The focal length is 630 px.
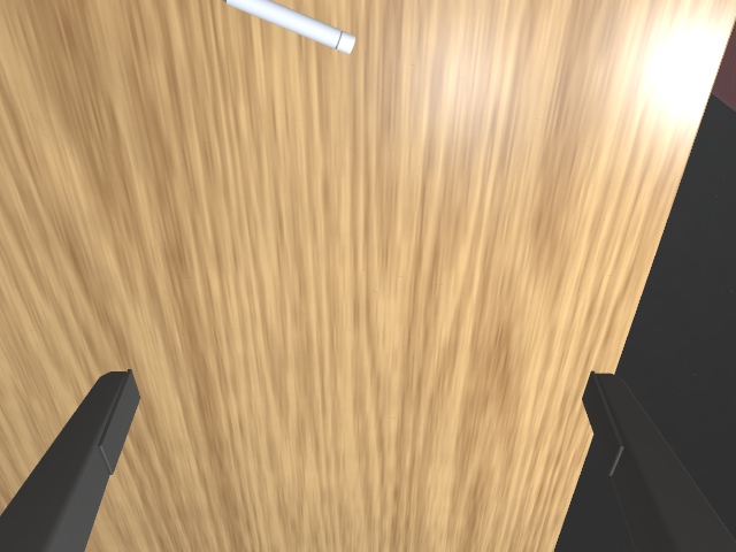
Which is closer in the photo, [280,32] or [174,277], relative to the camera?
[280,32]

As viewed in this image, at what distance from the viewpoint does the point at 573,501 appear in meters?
1.987

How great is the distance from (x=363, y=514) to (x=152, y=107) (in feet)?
1.461

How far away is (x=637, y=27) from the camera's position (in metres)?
0.359

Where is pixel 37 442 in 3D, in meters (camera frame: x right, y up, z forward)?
(-0.292, -0.147, 0.557)

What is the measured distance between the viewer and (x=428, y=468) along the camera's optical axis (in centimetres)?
59.4

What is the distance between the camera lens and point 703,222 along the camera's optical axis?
1.379 meters

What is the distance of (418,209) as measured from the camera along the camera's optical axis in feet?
1.399

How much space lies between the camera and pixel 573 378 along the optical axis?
1.731 feet

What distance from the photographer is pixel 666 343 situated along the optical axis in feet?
5.221

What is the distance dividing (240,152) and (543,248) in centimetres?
21.9

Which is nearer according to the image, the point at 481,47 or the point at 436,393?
the point at 481,47

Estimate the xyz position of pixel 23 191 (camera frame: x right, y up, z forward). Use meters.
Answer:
(-0.224, 0.055, 0.410)

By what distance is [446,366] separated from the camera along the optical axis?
1.689 ft

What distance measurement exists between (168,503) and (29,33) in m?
0.443

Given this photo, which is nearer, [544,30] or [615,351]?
[544,30]

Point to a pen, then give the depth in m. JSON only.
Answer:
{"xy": [297, 23], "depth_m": 0.343}
